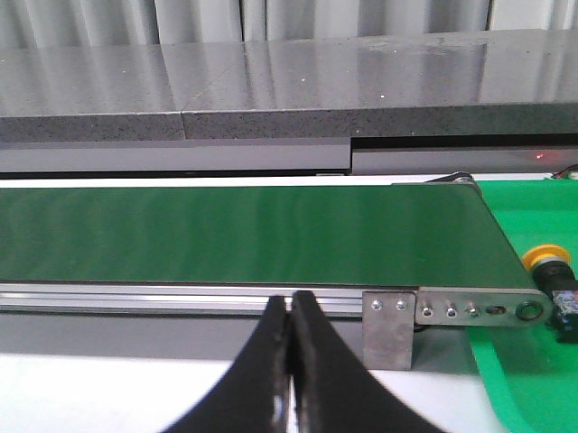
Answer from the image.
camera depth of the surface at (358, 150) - 60.2 centimeters
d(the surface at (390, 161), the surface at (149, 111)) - 32.8 centimeters
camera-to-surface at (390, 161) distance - 59.6 centimeters
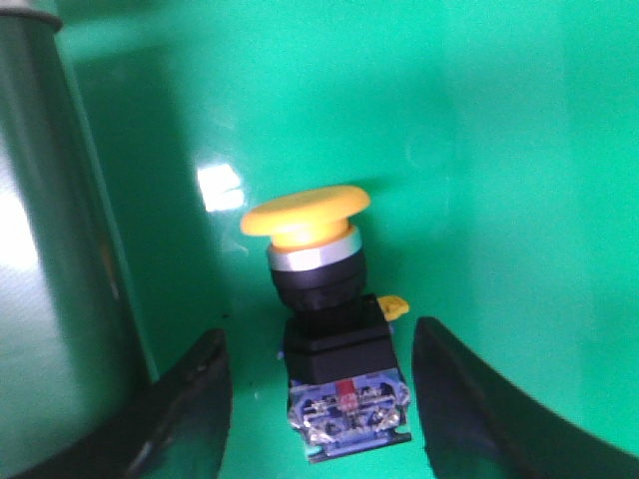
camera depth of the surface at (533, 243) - 16.7 centimeters
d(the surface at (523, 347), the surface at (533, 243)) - 3.6 centimeters
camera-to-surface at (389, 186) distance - 16.2 centimeters
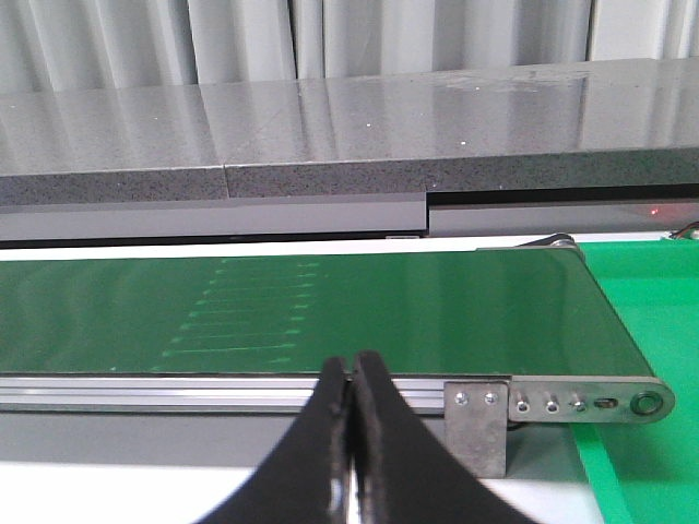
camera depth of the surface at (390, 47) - 116.2 centimeters
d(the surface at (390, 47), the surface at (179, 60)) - 46.2 centimeters
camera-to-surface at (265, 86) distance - 109.2 centimeters
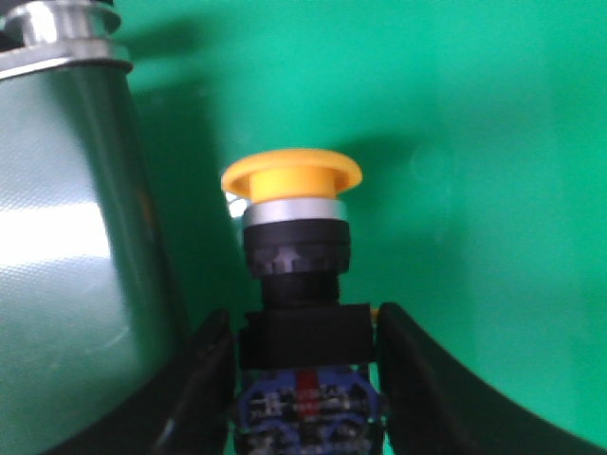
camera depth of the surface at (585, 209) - 18.0 centimeters
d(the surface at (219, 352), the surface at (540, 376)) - 14.7 centimeters
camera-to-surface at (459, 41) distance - 17.6 centimeters
